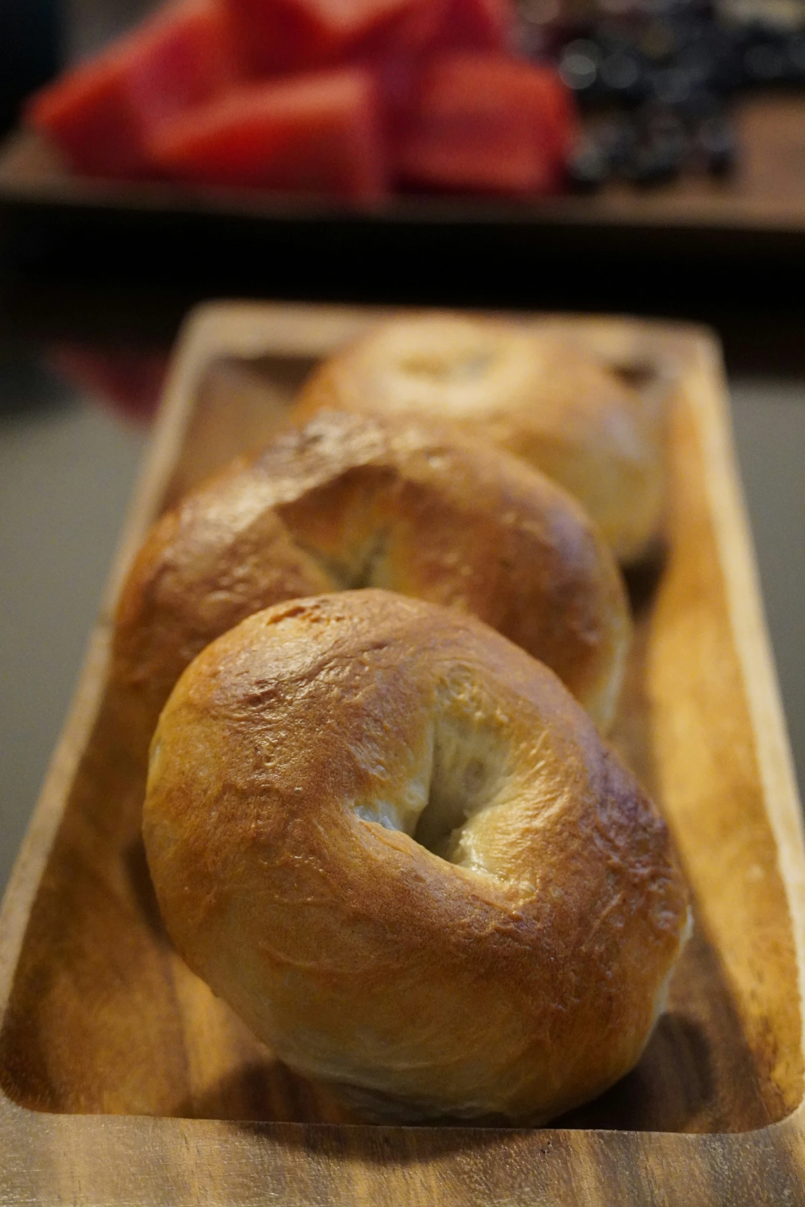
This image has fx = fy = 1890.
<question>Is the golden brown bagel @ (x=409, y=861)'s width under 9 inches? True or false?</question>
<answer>true</answer>
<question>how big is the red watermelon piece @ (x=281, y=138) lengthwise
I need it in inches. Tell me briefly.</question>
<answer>2.8 inches, roughly.</answer>
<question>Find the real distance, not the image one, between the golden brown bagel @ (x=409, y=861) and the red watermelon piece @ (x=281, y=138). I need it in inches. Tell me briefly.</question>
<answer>13.8 inches</answer>
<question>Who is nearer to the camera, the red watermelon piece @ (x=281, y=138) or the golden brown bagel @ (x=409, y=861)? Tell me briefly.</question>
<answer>The golden brown bagel, by the look of it.</answer>
